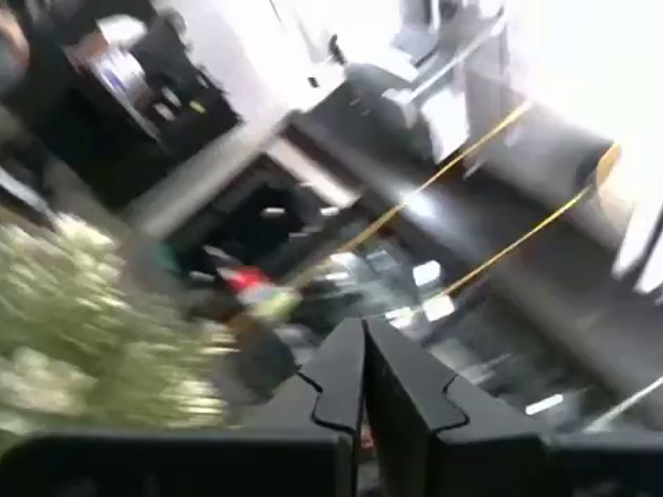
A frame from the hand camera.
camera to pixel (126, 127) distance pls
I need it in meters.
3.13 m.
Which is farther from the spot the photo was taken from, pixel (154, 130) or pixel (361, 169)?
Pixel (361, 169).
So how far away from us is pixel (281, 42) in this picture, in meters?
3.80 m.
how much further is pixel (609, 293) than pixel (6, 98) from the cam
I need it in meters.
0.64 m.
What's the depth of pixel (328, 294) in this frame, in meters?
3.29 m.
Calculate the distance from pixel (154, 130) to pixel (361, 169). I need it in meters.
1.78 m.
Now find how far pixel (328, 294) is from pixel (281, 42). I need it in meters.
2.20 m.
